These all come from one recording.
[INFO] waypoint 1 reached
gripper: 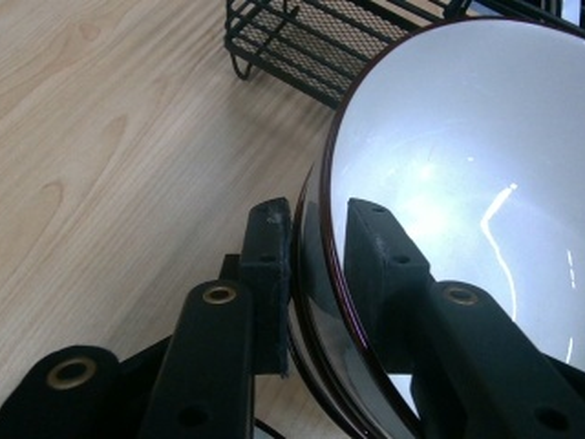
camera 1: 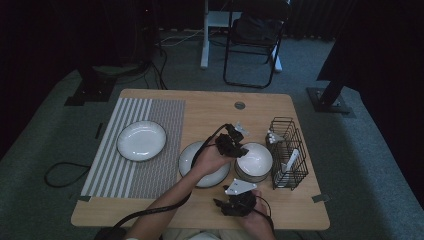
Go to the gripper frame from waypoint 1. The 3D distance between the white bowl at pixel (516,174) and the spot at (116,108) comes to 20.4 centimetres.
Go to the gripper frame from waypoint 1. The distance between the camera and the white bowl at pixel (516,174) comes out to 16.9 centimetres.
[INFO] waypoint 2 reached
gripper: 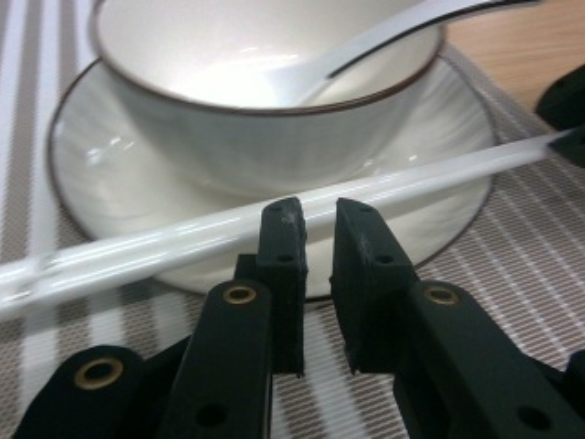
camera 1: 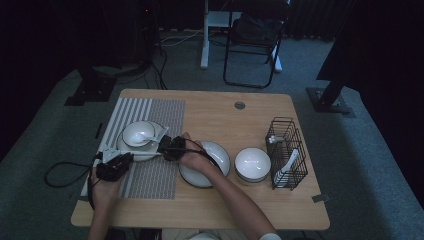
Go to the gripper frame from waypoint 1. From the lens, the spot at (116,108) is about 21.9 centimetres away.
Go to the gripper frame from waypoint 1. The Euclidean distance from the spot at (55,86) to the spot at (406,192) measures 19.9 centimetres.
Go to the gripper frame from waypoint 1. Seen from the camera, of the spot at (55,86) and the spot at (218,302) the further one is the spot at (55,86).
